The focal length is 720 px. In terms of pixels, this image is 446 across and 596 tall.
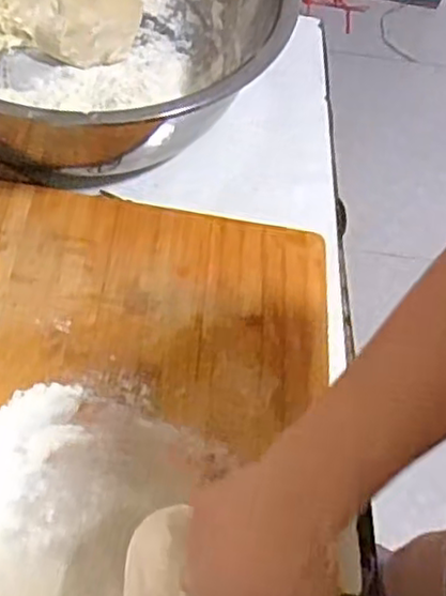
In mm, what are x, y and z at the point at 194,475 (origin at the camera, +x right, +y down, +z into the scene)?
(-21, 119, 538)

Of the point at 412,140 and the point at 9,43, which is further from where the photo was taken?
the point at 412,140

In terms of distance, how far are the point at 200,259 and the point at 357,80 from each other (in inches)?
50.59

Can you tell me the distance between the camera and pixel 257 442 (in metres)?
0.557

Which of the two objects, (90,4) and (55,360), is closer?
(55,360)

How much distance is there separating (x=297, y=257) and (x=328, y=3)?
1555 mm

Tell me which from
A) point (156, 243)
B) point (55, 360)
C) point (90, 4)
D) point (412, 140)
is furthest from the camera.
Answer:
point (412, 140)

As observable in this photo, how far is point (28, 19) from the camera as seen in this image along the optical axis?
70.9 centimetres

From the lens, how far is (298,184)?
711mm

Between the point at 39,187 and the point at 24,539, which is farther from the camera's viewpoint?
the point at 39,187

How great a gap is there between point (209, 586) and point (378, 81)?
1.580m

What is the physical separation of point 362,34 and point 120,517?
1650 mm

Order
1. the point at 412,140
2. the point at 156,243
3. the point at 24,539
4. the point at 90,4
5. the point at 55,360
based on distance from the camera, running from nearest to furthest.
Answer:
the point at 24,539 < the point at 55,360 < the point at 156,243 < the point at 90,4 < the point at 412,140

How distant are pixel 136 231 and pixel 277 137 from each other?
0.657 feet

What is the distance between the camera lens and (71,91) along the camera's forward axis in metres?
0.710

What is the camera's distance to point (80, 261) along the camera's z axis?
0.595 metres

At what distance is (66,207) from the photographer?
2.012 feet

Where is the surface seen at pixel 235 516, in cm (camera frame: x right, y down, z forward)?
(0.5, 10.8, 40.1)

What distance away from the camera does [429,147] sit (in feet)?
5.495

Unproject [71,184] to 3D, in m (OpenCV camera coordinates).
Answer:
(-0.139, -0.103, 0.646)

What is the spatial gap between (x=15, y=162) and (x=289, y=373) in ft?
0.968

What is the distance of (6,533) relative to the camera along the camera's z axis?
19.67 inches

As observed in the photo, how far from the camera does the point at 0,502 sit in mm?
506
